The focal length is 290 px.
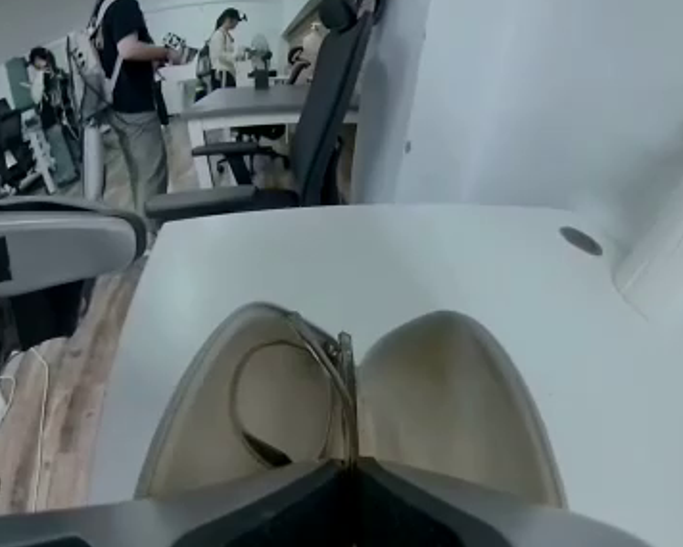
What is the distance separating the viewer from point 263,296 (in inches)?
8.32

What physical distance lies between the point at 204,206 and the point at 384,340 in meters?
0.53

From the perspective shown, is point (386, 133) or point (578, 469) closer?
point (578, 469)

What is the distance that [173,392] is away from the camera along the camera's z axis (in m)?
0.14

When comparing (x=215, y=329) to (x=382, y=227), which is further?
(x=382, y=227)

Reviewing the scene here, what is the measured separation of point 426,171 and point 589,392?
601mm

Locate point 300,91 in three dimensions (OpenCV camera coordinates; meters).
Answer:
(-0.215, -0.942, 1.390)

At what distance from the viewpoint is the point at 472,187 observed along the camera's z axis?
67.9 cm

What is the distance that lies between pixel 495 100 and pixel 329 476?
0.75 m

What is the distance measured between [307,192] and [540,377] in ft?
2.13

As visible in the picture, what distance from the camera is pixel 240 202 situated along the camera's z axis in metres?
0.59

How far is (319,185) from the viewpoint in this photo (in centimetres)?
70.9

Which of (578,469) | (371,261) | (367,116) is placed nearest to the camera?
(578,469)

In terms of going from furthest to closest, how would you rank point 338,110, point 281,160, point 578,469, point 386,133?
point 281,160 → point 386,133 → point 338,110 → point 578,469

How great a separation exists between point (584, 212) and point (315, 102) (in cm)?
67.5

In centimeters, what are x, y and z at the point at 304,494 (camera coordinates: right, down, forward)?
(-1.2, 6.7, 7.3)

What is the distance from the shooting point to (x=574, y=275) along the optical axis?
0.874ft

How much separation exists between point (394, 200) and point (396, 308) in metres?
0.54

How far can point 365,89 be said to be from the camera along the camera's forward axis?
2.684ft

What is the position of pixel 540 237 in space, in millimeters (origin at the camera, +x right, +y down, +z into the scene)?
(251, -53, 324)

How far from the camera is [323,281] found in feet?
0.75

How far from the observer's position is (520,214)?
1.223 feet

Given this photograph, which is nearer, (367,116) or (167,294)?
(167,294)
